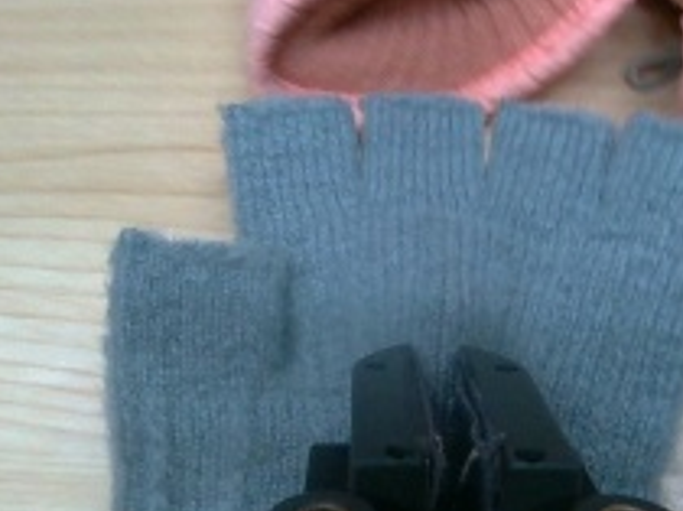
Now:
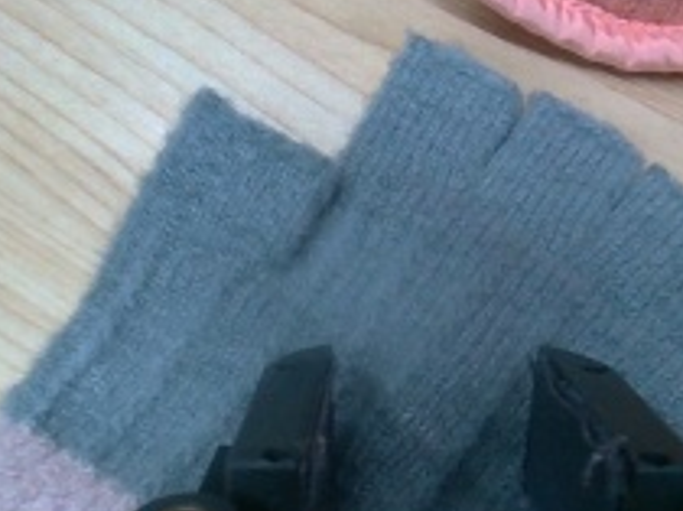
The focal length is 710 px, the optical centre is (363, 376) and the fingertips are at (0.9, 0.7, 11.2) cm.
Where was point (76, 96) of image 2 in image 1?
[26, 343]
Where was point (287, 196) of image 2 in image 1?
[255, 299]
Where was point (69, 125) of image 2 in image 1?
[31, 368]
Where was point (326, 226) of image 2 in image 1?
[293, 310]
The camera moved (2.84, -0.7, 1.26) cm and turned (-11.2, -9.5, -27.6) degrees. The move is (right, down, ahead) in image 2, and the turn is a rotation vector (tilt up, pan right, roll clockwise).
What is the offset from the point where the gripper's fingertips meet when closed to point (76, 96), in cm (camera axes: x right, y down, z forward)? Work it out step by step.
Same point in image 1: (26, 343)
Lens distortion: small
Corrected for the turn = (26, 343) rotated by (11.2, 9.5, 27.6) degrees = (229, 86)
Shift in x = 229 - 76 = 153 px
Pixels from centre = 229 - 363 = -134 px
Depth = (focal length * move right - pixels from centre * move ahead) / shift = (710 * 2.84 - (-134) * 1.26) / 153 = (2016.4 - (-168.84)) / 153 = 2185.24 / 153 = 14.3 cm
Right of the camera = (x - centre x) * depth / focal length = (76 - 363) * 14.3 / 710 = -5.8 cm
Down from the camera = (y - centre y) * depth / focal length = (96 - 376) * 14.3 / 710 = -5.6 cm
From the fingertips = (right, down, depth) - fingertips = (-5.8, -5.6, 14.3) - (0.9, 0.7, 11.2) = (-6.7, -6.3, 3.1) cm
Is that point where the fingertips would close? no
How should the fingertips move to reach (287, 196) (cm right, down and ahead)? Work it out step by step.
Same point in image 1: (255, 299)
Lens distortion: small
Corrected for the turn = (255, 299) rotated by (11.2, 9.5, 27.6) degrees = (451, 144)
Shift in x = 451 - 287 = 164 px
Pixels from centre = 451 - 363 = 88 px
Depth = (focal length * move right - pixels from centre * move ahead) / shift = (710 * 2.84 - 88 * 1.26) / 164 = (2016.4 - 110.88) / 164 = 1905.52 / 164 = 11.6 cm
Right of the camera = (x - centre x) * depth / focal length = (287 - 363) * 11.6 / 710 = -1.2 cm
Down from the camera = (y - centre y) * depth / focal length = (196 - 376) * 11.6 / 710 = -2.9 cm
From the fingertips = (right, down, depth) - fingertips = (-1.2, -2.9, 11.6) - (0.9, 0.7, 11.2) = (-2.1, -3.6, 0.4) cm
Is that point where the fingertips would close? no
